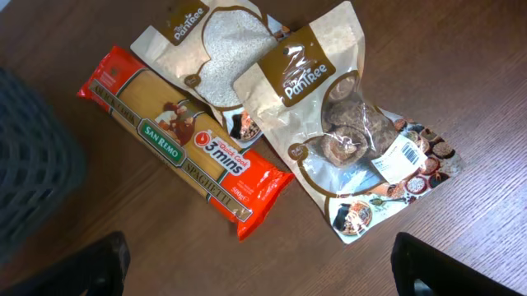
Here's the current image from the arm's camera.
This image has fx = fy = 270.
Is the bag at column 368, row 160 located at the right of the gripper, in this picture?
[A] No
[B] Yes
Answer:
B
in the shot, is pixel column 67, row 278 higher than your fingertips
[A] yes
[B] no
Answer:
B
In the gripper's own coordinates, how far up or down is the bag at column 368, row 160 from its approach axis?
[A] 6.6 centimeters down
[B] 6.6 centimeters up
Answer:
A
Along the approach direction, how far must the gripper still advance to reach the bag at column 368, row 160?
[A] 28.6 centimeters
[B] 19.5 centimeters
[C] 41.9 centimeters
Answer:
B
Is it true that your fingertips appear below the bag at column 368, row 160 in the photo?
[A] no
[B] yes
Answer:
B
